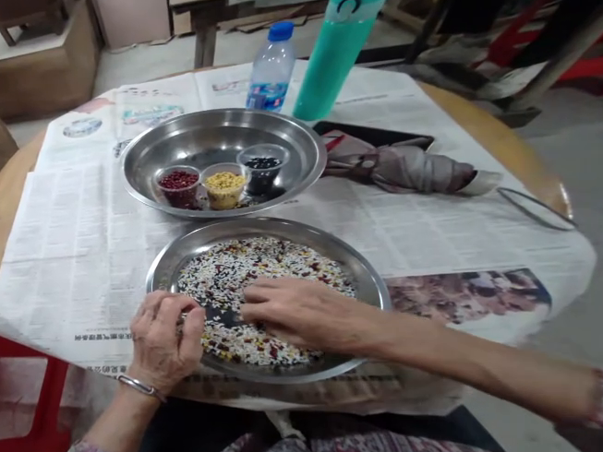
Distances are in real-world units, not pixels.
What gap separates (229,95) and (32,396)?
44.35 inches

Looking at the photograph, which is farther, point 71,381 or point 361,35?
point 71,381

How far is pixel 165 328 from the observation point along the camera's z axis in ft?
0.81

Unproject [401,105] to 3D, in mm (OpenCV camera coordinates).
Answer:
(139, -262, 671)

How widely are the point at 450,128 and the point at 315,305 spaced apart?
1.589ft

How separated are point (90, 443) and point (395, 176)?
545mm

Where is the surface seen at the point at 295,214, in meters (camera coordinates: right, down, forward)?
(-0.007, -0.021, 0.478)

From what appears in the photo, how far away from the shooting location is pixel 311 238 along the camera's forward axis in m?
0.42

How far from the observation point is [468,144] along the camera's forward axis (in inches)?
24.79

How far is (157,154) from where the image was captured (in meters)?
0.46

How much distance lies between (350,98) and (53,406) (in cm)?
106.6

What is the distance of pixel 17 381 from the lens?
1.828 ft

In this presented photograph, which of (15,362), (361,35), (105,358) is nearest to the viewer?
(105,358)

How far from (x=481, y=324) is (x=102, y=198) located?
0.51 m

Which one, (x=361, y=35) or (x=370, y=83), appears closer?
(x=361, y=35)

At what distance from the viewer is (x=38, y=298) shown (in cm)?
29.4

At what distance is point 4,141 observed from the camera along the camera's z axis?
0.91 meters

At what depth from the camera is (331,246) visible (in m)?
0.42

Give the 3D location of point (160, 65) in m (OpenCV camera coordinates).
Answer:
(-0.859, -1.469, 1.960)

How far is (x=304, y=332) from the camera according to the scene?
29.0 centimetres

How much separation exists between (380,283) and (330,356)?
115mm

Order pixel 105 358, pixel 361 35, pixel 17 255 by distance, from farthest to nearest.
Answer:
pixel 361 35
pixel 17 255
pixel 105 358
